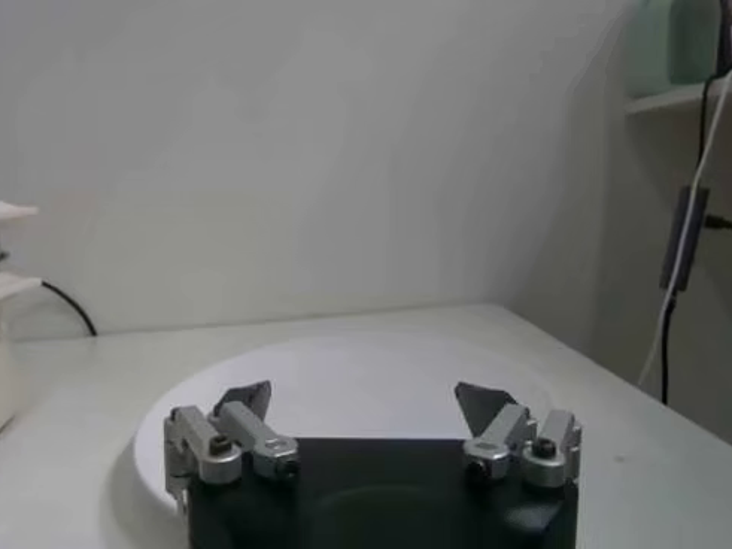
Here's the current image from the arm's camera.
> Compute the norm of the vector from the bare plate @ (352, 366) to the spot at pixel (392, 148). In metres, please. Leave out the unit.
0.320
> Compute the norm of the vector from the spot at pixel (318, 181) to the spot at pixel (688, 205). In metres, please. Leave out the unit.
0.446
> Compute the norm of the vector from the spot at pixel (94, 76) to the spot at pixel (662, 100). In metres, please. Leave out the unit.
0.740
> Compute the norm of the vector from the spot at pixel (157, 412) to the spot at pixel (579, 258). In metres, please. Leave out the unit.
0.638
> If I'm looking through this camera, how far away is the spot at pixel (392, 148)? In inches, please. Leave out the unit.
26.5
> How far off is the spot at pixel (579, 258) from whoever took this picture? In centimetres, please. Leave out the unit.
76.1
